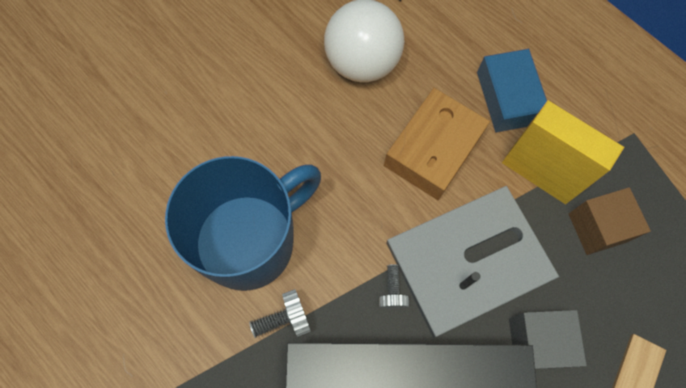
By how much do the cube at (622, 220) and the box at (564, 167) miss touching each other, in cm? 0.7 cm
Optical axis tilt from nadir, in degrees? 18 degrees
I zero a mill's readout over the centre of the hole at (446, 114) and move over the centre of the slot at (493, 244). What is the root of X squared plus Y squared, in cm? 9.5 cm
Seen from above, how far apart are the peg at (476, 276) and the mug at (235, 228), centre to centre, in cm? 14.9 cm
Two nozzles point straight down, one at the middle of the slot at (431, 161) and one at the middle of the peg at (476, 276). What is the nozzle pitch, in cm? 8.5 cm
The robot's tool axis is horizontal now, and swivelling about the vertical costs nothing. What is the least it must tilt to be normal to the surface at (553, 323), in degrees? 90 degrees
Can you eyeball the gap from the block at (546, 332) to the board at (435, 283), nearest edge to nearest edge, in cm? 1.0 cm
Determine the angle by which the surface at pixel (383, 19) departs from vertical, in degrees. 66 degrees
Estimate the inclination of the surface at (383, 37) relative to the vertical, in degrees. 54 degrees
